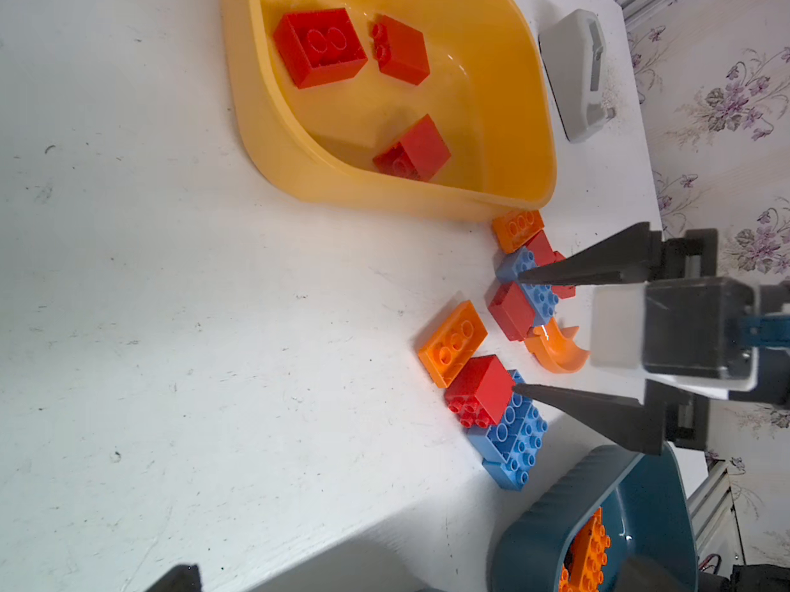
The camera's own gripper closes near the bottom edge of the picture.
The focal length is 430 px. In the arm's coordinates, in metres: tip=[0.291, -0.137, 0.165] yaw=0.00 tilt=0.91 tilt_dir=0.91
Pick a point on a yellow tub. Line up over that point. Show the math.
Yellow tub: at (493, 53)
Going straight down, the gripper lands at: (216, 506)
Offset right in the picture ~ 0.180 m
Offset up in the picture ~ 0.324 m
Picture right, in the arm's axes = (cos(yaw), sin(yaw)) = (cos(0.00), sin(0.00)) = (1.000, 0.000)
Picture up, in the arm's axes = (-sin(yaw), cos(yaw)) = (0.000, 1.000)
Move = offset right * picture right + offset up * picture up = 0.180 * (1.000, 0.000) + 0.324 * (0.000, 1.000) = (0.180, 0.324) m
Goal = tip + move = (0.291, -0.137) + (0.180, 0.324) = (0.471, 0.187) m
Length of the move = sqrt(0.180**2 + 0.324**2) = 0.371 m
Lined up to begin with (within 0.02 m)? 0.371 >= 0.02, so no
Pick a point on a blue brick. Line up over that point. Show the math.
Blue brick: at (544, 308)
Going straight down, the gripper lands at: (216, 506)
Offset right in the picture ~ 0.264 m
Offset up in the picture ~ 0.137 m
Picture right, in the arm's axes = (cos(yaw), sin(yaw)) = (cos(0.00), sin(0.00)) = (1.000, 0.000)
Picture up, in the arm's axes = (-sin(yaw), cos(yaw)) = (0.000, 1.000)
Move = offset right * picture right + offset up * picture up = 0.264 * (1.000, 0.000) + 0.137 * (0.000, 1.000) = (0.264, 0.137) m
Goal = tip + move = (0.291, -0.137) + (0.264, 0.137) = (0.555, 0.000) m
Length of the move = sqrt(0.264**2 + 0.137**2) = 0.297 m
Lined up to begin with (within 0.02 m)? 0.297 >= 0.02, so no
